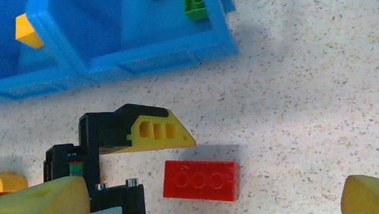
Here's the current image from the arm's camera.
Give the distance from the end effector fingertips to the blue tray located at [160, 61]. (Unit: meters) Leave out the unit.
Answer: 0.211
